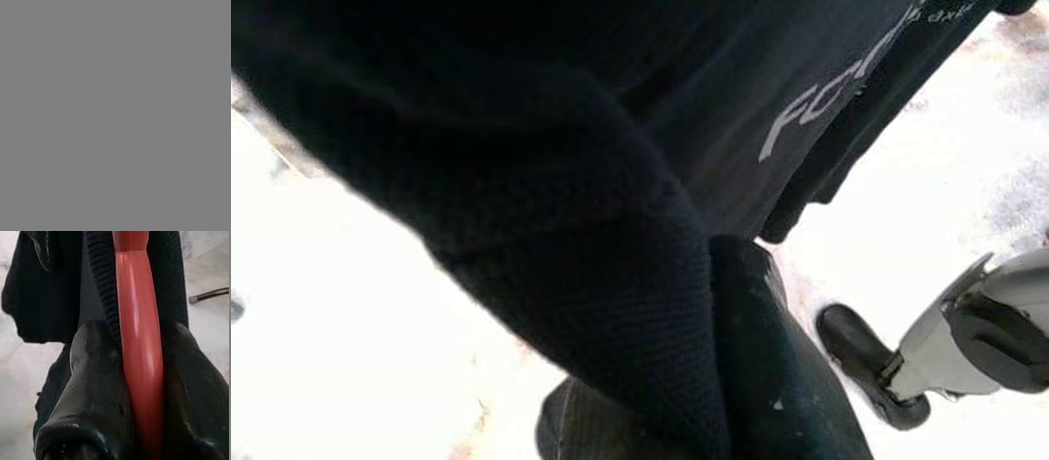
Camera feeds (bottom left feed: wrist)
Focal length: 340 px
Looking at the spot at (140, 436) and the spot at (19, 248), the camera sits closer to the spot at (140, 436).
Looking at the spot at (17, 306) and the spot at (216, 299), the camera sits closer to the spot at (17, 306).
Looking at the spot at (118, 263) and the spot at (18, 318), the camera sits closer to the spot at (118, 263).
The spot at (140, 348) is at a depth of 7 cm.
